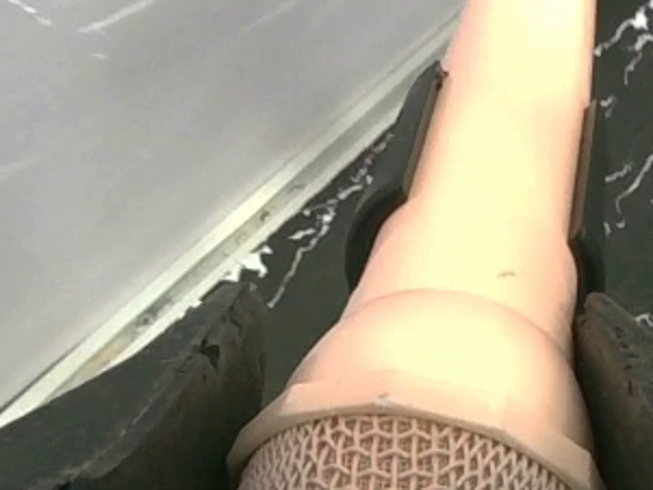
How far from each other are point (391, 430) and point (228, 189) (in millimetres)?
358

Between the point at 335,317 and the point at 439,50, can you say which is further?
the point at 439,50

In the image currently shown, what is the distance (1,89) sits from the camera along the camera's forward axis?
1.062 ft

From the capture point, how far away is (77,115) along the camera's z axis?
36.0 centimetres

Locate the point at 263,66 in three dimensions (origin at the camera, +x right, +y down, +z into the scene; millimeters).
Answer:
(-27, -80, 423)

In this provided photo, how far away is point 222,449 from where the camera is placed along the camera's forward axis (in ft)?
0.408

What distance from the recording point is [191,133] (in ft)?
1.389

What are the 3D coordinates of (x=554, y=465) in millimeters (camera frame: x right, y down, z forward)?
(27, 25, 108)

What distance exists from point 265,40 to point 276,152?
0.226 feet

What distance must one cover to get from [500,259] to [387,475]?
0.055 metres

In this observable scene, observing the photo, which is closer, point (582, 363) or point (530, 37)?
point (582, 363)

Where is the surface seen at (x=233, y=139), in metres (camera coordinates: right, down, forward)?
(-0.042, -0.050, 0.447)

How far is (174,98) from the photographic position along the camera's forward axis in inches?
15.61

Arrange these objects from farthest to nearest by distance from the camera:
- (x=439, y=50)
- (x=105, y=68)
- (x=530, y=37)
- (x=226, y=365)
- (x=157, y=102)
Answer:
(x=439, y=50) > (x=157, y=102) > (x=105, y=68) > (x=530, y=37) > (x=226, y=365)

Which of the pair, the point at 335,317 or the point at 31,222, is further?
the point at 335,317

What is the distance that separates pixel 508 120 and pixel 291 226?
0.278 m

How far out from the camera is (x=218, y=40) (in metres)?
0.386

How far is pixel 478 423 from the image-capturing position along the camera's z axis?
107 mm

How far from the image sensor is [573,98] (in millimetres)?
196

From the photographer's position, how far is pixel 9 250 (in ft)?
1.295

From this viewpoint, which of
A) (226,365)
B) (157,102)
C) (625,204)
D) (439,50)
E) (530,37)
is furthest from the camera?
(439,50)

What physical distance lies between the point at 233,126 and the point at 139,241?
69 mm

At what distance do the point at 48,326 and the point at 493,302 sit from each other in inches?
14.01
